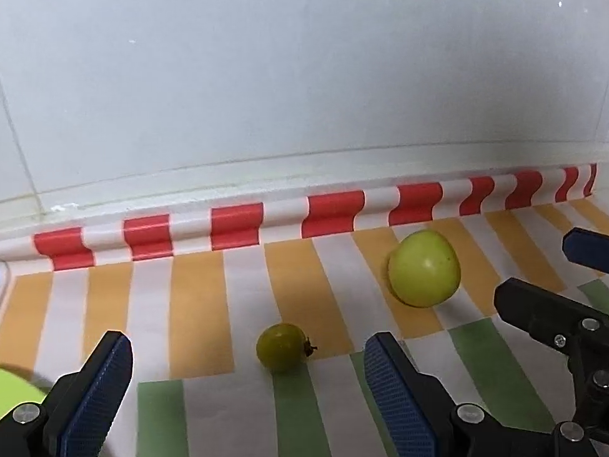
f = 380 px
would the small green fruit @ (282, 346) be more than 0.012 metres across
yes
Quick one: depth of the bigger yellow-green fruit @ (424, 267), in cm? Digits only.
21.8
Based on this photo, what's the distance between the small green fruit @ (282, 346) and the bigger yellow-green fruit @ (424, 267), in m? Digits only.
0.100
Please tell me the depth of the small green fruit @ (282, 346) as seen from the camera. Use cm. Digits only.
20.1
